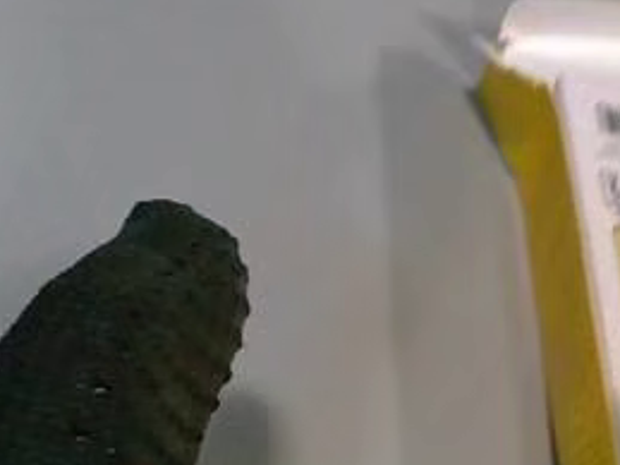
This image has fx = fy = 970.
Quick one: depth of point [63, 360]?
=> Roughly 7.3 cm
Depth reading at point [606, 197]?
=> Roughly 17.1 cm
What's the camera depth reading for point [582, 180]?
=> Roughly 17.2 cm
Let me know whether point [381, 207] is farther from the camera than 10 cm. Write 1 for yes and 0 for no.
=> 1
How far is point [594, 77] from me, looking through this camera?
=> Roughly 19.4 cm
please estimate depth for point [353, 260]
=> Roughly 17.9 cm
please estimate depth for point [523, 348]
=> Roughly 18.5 cm
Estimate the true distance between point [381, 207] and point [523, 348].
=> Roughly 3.8 cm
